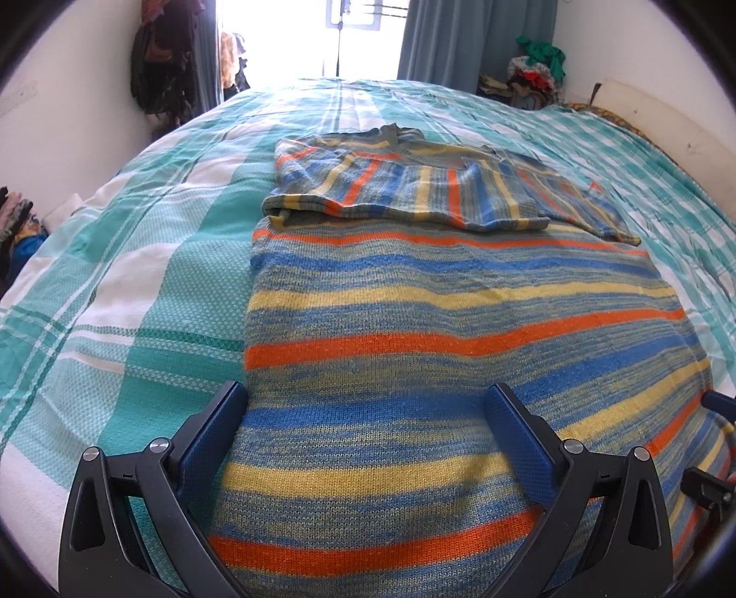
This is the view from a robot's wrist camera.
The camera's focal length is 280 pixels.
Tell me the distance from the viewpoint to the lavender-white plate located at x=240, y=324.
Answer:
I can't see the lavender-white plate here.
Estimate how far from the lens the knitted sweater located at x=414, y=322 is.
Answer:
0.118 m.
Find the bed cover. Give the pixel, then the depth in meters.
Answer:
x=137, y=285, 0.134 m
